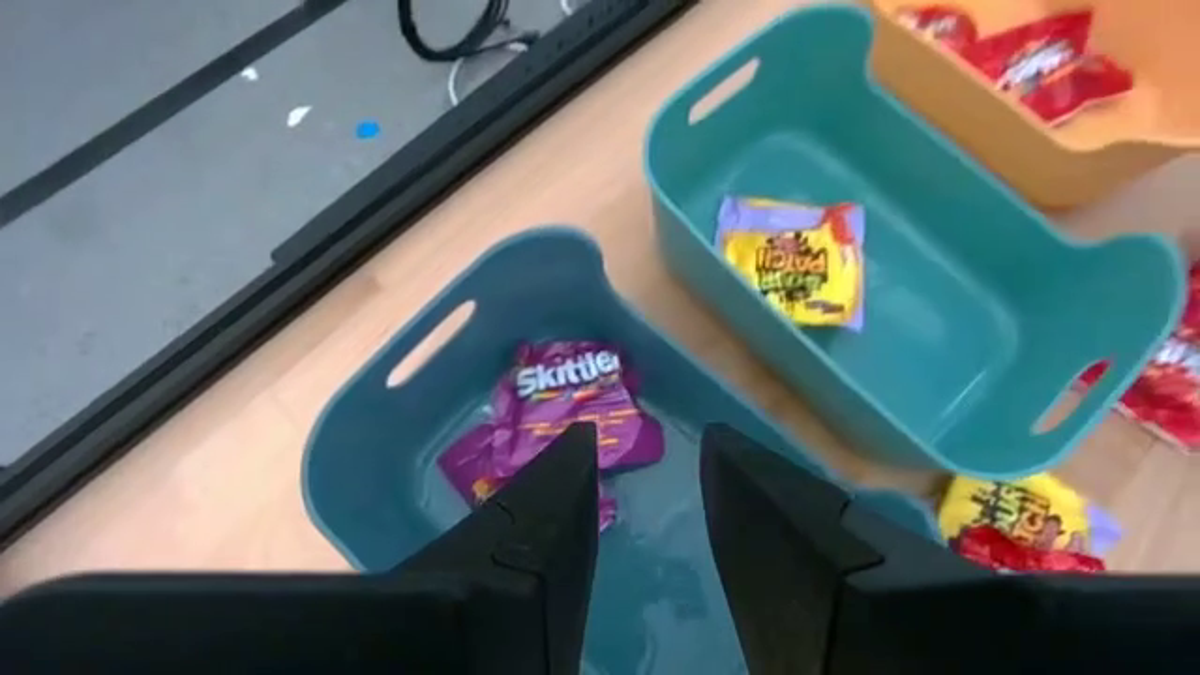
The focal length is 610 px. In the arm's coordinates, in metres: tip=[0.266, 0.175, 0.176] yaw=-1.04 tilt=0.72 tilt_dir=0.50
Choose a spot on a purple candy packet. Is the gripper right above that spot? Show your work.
Purple candy packet: at (550, 417)
Where the gripper would land: (618, 527)
Gap right in the picture ≈ -0.031 m
Gap up in the picture ≈ 0.047 m
Picture right, in the arm's axes = (cos(yaw), sin(yaw)) = (cos(-1.04), sin(-1.04)) = (0.506, -0.862)
Picture up, in the arm's axes = (-sin(yaw), cos(yaw)) = (0.862, 0.506)
Move = gap right * picture right + gap up * picture up = -0.031 * (0.506, -0.862) + 0.047 * (0.862, 0.506) = (0.025, 0.051) m
Target = tip + move = (0.266, 0.175) + (0.025, 0.051) = (0.291, 0.226) m
Distance to move = sqrt(0.025^2 + 0.051^2) = 0.057 m
Lined up (within 0.02 m)? 0.057 >= 0.02, so no
